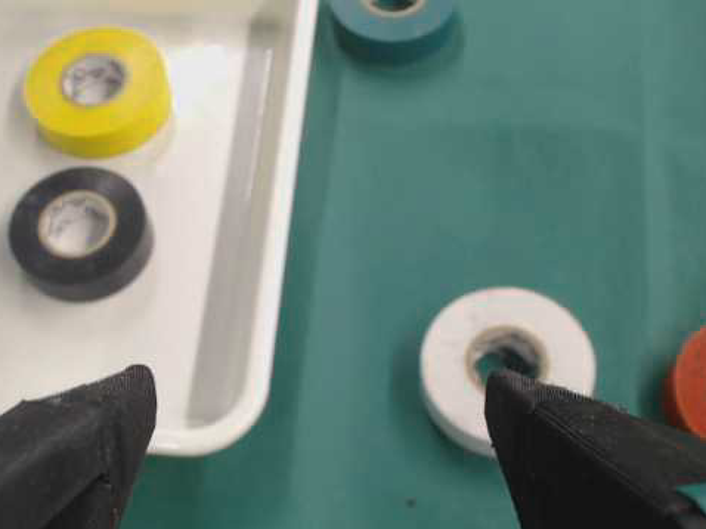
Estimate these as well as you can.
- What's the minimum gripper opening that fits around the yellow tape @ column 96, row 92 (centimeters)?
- 7.3 cm.
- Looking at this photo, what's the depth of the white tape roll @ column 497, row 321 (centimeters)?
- 43.3 cm.
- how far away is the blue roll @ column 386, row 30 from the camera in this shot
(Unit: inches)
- 20.1 in.
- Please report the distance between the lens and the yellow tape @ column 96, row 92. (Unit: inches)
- 20.4 in.
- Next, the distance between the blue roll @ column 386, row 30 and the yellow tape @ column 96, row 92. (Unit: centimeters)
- 16.2 cm.
